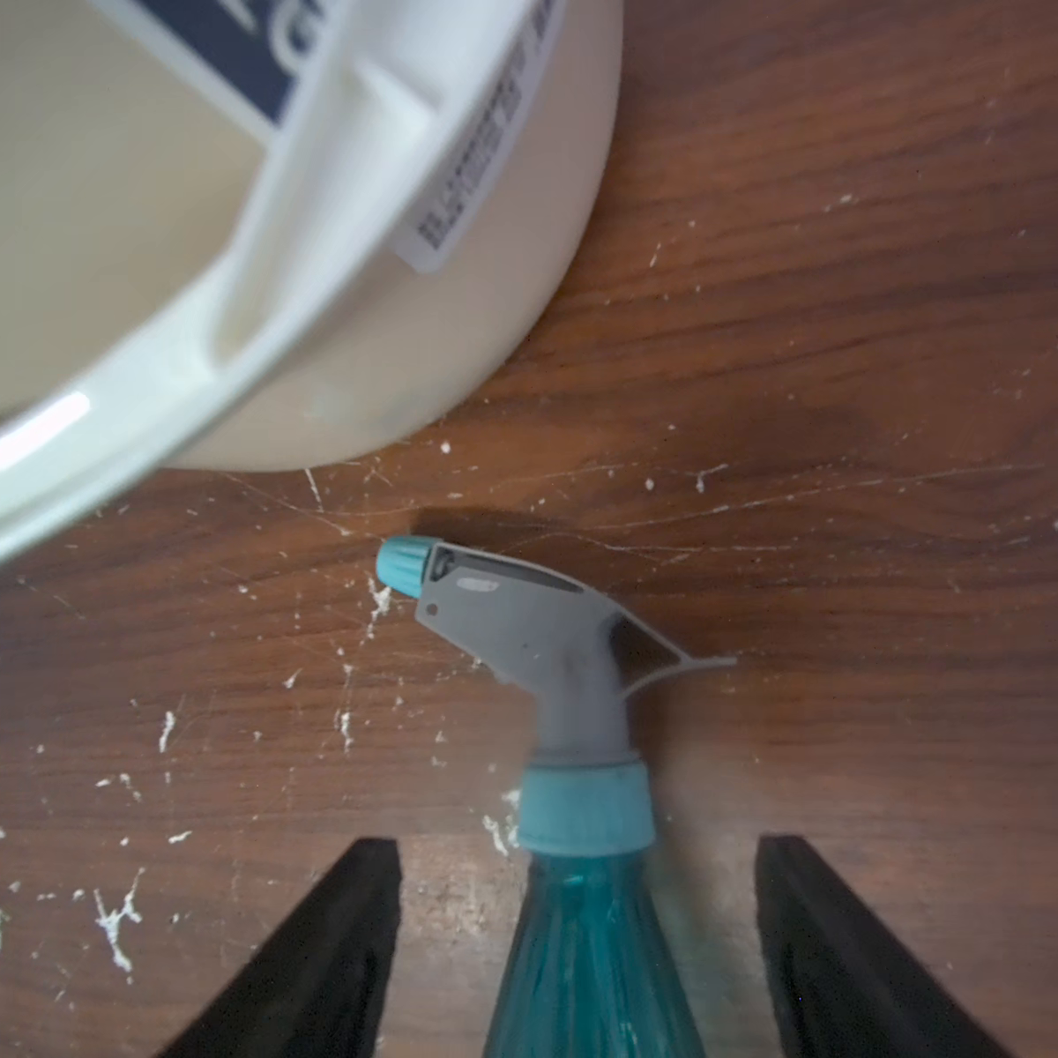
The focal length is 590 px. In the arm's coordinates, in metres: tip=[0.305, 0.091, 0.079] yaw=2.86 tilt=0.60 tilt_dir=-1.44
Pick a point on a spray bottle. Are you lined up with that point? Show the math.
Spray bottle: at (590, 994)
Spot straight below the gripper: (599, 785)
Error right in the picture ≈ 0.000 m
Error up in the picture ≈ -0.036 m
Picture right, in the arm's axes = (cos(yaw), sin(yaw)) = (cos(2.86), sin(2.86)) = (-0.961, 0.278)
Picture up, in the arm's axes = (-sin(yaw), cos(yaw)) = (-0.278, -0.961)
Move = error right · picture right + error up · picture up = 0.000 · (-0.961, 0.278) + (-0.036) · (-0.278, -0.961) = (0.010, 0.035) m
New position = tip + move = (0.305, 0.091) + (0.010, 0.035) = (0.315, 0.126) m
Distance to move = √(0.010² + 0.035²) = 0.036 m
Lined up (within 0.02 m)? 0.036 ≥ 0.02, so no
